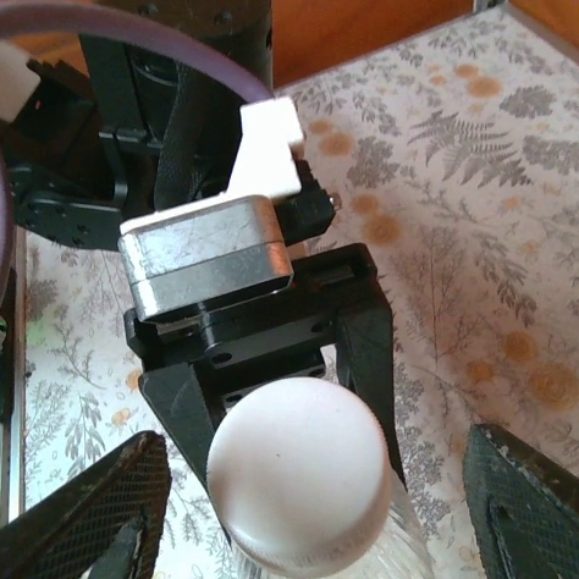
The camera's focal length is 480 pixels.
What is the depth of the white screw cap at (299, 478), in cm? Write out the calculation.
Real size ≈ 3.8 cm
Edge pixels: (208, 478), (391, 478)
Size in pixels = 391 − 208 = 183 px
Depth = focal length × real size ÷ size in pixels = 480 × 3.8 ÷ 183 = 10.0 cm
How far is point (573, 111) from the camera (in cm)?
53.0
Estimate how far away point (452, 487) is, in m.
0.343
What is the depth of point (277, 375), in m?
0.214
